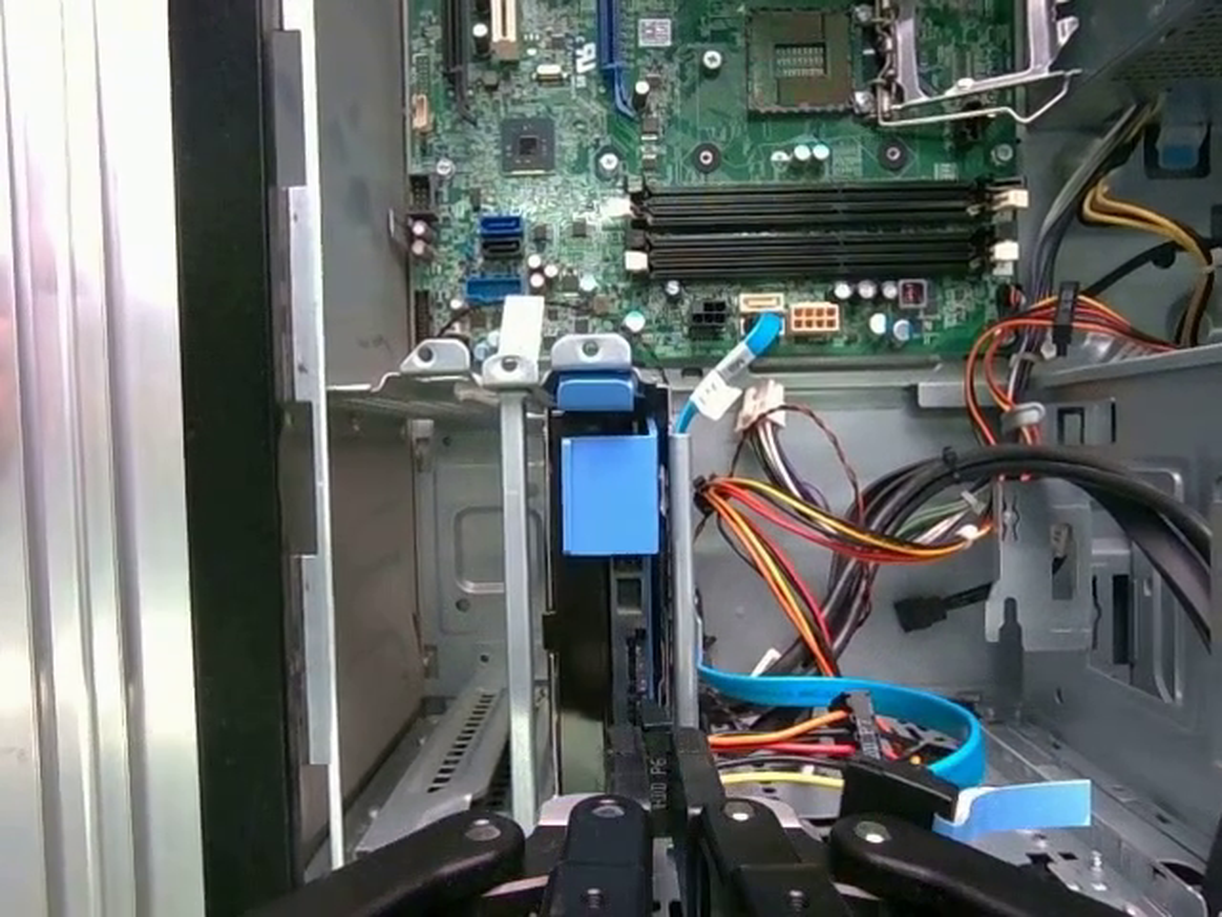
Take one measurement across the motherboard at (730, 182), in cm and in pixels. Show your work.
True span ≈ 23.4 cm
Opposite edges: (409, 182), (1011, 182)
Span in the image = 1011 − 409 = 602 px
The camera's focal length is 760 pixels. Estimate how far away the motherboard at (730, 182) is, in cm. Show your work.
Distance from the camera = focal length × true span / span in the image = 760 × 23.4 / 602 = 29.5 cm
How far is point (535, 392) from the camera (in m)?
0.17
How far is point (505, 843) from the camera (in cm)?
10.2
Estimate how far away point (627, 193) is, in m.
0.29
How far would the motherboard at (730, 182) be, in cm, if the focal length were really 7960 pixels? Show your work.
Distance from the camera = focal length × true span / span in the image = 7960 × 23.4 / 602 = 309.4 cm
